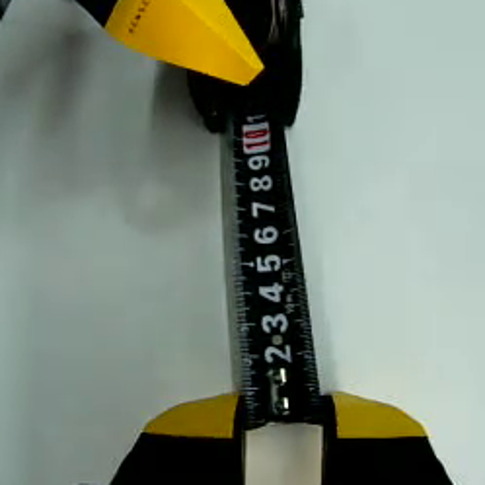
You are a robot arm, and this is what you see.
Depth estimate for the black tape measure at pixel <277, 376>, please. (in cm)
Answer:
approx. 10.9 cm
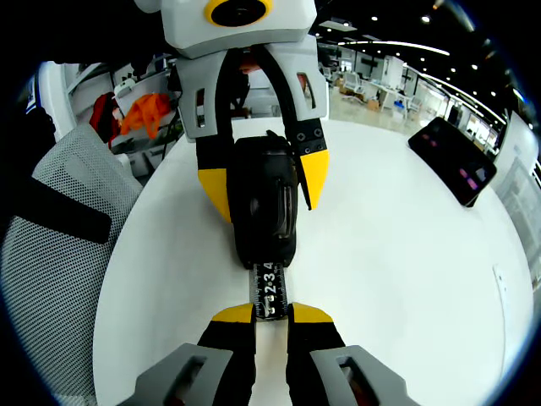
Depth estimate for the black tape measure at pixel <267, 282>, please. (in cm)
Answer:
approx. 12.7 cm
